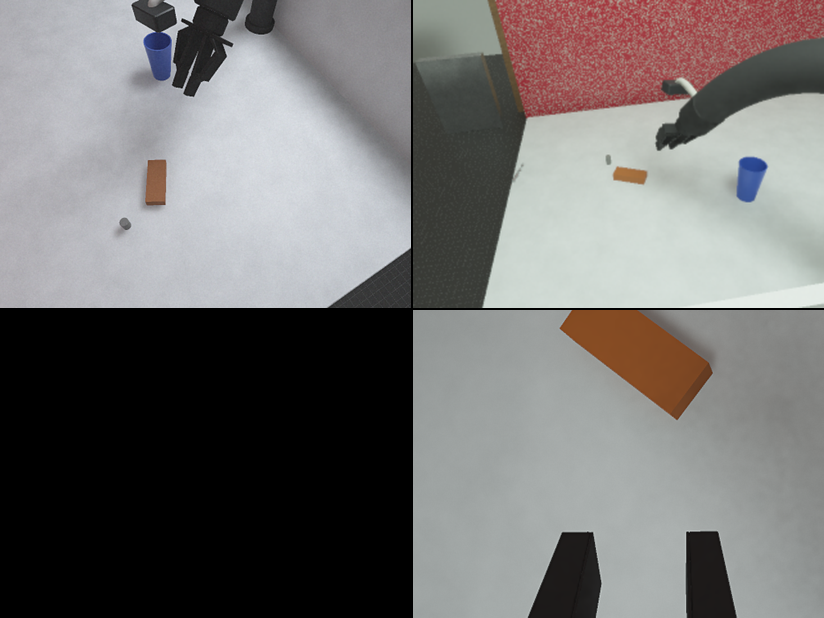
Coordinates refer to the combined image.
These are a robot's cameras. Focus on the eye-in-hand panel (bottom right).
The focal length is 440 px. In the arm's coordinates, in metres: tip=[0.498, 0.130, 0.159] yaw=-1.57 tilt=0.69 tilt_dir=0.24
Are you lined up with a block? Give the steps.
Block: at (637, 349)
Spot straight below the gripper: (711, 527)
Gap right in the image ≈ -0.043 m
Gap up in the image ≈ 0.111 m
Image right, in the arm's axes = (cos(yaw), sin(yaw)) = (cos(-1.57), sin(-1.57)) = (0.001, -1.000)
Image up, in the arm's axes = (-sin(yaw), cos(yaw)) = (1.000, 0.001)
Move = gap right × image right + gap up × image up = -0.043 × (0.001, -1.000) + 0.111 × (1.000, 0.001) = (0.111, 0.043) m
Goal = tip + move = (0.498, 0.130) + (0.111, 0.043) = (0.609, 0.173) m
Length of the move = √(0.111² + 0.043²) = 0.119 m
Lined up (within 0.02 m)? 0.119 ≥ 0.02, so no
